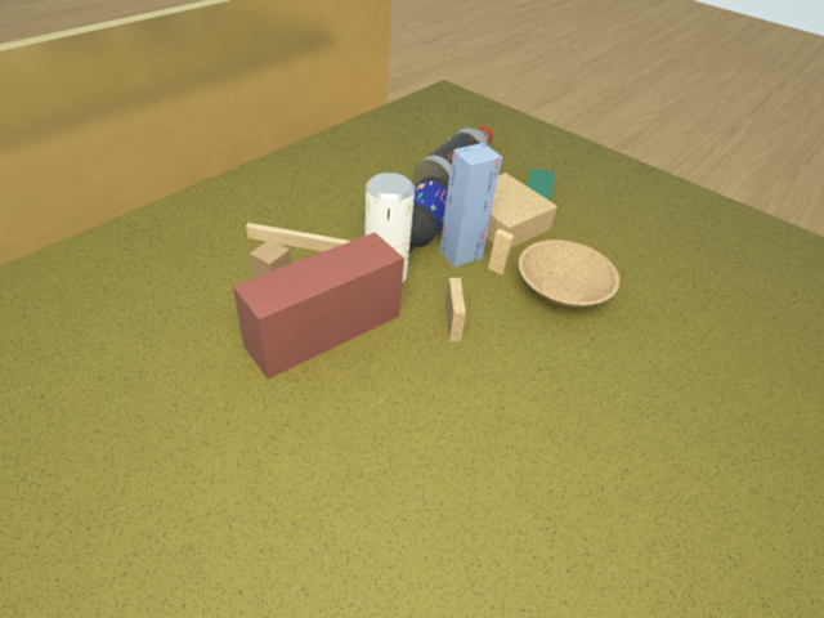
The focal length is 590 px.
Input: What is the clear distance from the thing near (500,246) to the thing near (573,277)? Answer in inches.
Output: 0.6
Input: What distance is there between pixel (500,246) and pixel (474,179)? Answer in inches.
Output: 3.8
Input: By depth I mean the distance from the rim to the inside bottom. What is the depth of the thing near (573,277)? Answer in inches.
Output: 1.2
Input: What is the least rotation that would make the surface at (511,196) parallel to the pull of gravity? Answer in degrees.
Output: 90
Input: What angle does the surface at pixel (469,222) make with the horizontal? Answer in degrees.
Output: 90
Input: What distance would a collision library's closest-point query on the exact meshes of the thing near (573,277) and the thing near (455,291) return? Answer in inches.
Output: 3.1
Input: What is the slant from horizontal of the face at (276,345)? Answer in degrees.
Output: 90
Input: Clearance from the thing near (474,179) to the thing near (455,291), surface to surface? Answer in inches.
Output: 2.9
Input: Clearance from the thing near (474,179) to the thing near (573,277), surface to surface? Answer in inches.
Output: 2.0
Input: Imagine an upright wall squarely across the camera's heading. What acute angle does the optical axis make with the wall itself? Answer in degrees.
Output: 46
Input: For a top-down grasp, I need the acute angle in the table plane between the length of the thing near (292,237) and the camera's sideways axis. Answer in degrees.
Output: 11
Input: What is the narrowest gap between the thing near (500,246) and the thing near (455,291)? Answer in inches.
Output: 3.4
